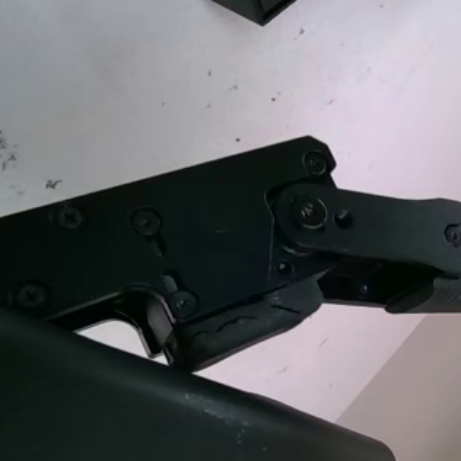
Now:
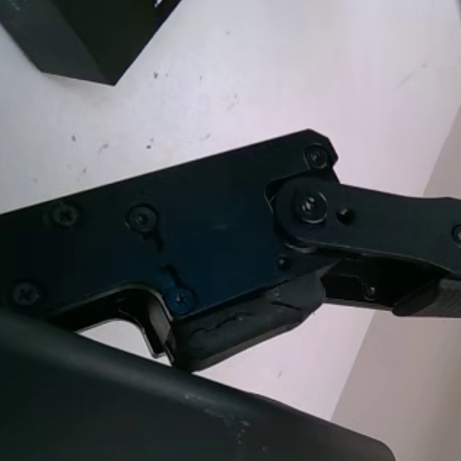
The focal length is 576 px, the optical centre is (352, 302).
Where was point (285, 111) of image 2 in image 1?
[410, 96]
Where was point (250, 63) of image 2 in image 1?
[392, 41]
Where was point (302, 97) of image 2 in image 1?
[431, 86]
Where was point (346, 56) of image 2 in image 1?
out of view
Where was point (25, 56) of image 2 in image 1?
out of view
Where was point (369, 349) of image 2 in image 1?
[414, 344]
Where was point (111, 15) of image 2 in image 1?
out of view
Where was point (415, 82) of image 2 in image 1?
out of view
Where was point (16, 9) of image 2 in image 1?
out of view
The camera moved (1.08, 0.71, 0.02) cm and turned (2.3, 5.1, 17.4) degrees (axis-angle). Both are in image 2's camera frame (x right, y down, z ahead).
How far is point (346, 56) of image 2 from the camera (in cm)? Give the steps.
In image 1: out of view, so can't triangulate
Estimated depth ≈ 47.8 cm
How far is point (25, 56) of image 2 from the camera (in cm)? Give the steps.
In image 1: out of view, so can't triangulate
Estimated depth ≈ 22.5 cm
